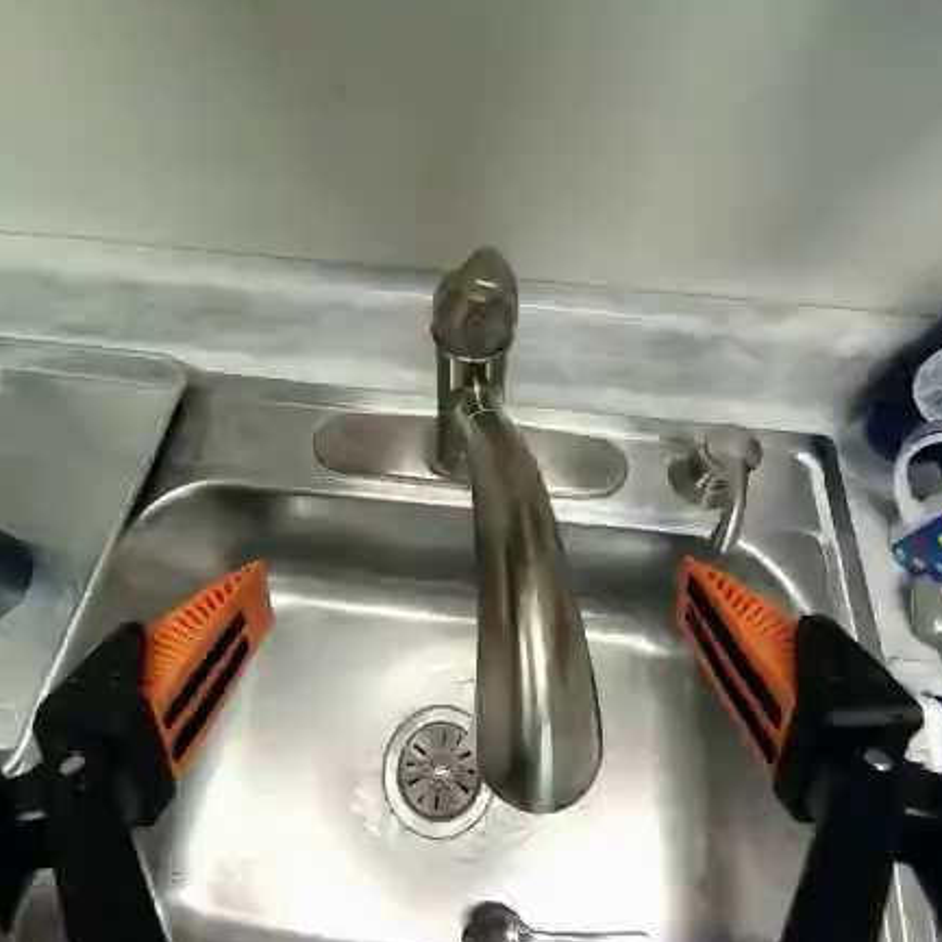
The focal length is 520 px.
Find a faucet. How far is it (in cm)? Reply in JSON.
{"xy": [534, 682], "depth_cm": 18.5}
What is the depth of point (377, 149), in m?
0.322
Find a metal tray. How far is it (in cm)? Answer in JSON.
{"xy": [31, 434], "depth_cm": 44.2}
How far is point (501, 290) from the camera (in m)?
0.266
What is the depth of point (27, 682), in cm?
36.2
